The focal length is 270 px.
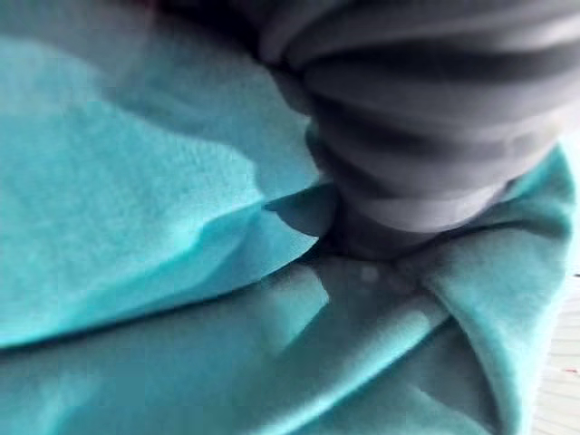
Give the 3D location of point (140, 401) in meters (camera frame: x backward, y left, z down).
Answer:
(-0.067, 0.038, 0.043)

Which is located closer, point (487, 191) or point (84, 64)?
point (84, 64)

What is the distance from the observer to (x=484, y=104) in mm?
63

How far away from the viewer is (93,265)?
0.073 meters

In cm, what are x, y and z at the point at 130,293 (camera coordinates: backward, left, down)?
(-7.7, 4.7, 1.9)

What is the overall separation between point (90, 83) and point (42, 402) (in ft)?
0.236

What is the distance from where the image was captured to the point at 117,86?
0.061 m

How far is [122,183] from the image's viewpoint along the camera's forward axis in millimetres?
66

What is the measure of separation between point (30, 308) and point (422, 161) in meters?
0.096

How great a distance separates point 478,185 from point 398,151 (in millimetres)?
28

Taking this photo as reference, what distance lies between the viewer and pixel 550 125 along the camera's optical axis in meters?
0.053

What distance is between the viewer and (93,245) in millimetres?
70

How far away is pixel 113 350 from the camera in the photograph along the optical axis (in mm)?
71

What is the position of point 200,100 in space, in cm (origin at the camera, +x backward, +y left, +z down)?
(-6.4, 2.2, -3.0)

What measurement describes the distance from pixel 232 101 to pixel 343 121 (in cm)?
2.7

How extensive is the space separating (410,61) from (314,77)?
0.020 metres

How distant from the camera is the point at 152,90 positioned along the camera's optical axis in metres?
0.060

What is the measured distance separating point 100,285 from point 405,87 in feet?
0.287

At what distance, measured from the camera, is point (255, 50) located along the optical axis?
63 mm

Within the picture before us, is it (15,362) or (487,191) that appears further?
(487,191)
